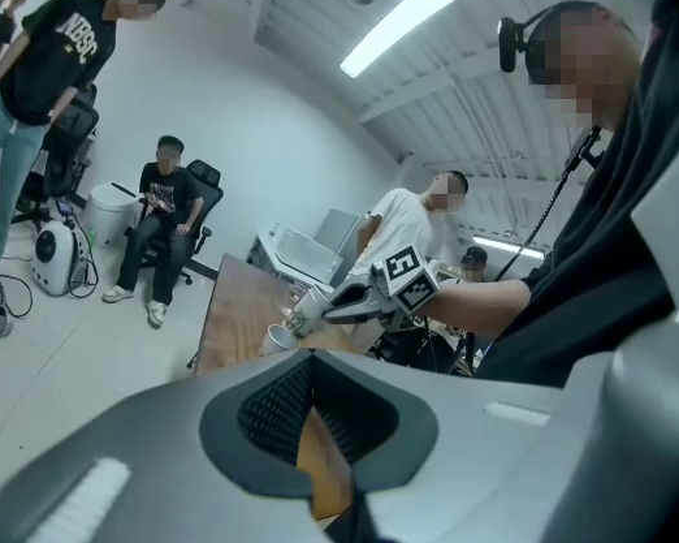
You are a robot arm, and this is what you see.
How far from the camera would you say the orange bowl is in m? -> not in this picture
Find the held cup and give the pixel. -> (308, 309)
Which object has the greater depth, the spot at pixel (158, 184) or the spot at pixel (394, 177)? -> spot at pixel (394, 177)
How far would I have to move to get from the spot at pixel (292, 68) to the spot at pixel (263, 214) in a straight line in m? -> 1.9
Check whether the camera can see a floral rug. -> no
